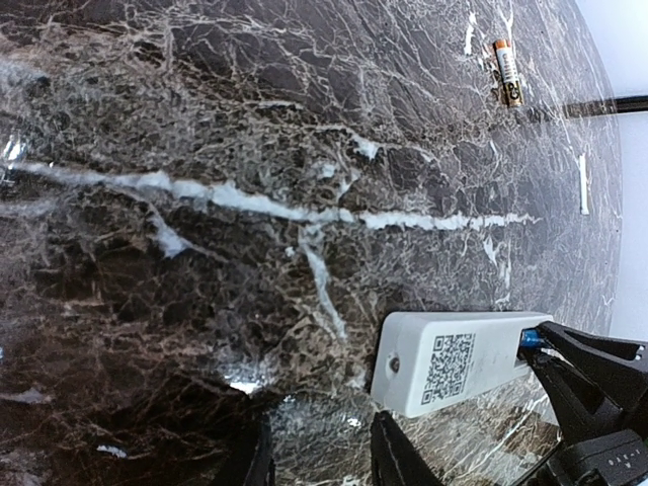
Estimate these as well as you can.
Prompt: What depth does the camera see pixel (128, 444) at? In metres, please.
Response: 0.075 m.

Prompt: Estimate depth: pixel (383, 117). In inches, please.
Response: 4.7 in.

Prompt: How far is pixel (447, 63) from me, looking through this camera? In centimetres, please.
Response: 14.1 cm.

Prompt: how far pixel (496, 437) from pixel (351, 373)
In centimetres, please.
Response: 17.5 cm.

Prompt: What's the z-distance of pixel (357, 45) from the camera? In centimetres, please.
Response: 11.1 cm.

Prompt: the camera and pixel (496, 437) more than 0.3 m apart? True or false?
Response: False.

